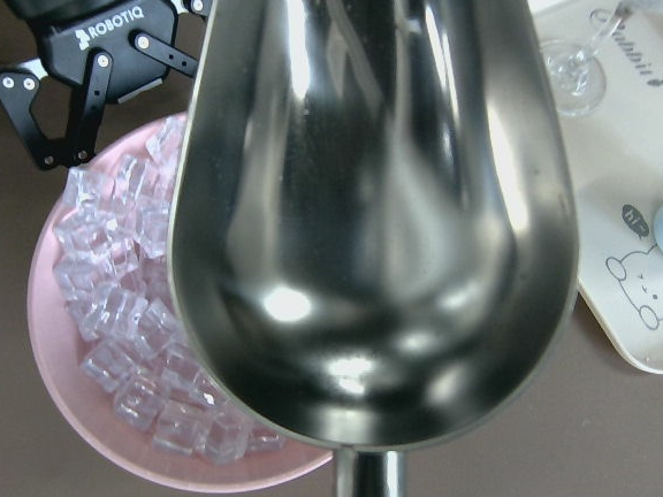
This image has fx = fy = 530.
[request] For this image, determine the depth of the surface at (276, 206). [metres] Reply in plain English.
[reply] About 0.152 m.
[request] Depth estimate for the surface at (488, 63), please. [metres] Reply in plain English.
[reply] It's roughly 0.149 m from the lens.
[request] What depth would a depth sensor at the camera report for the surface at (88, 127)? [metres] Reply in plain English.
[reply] 0.285 m, roughly.
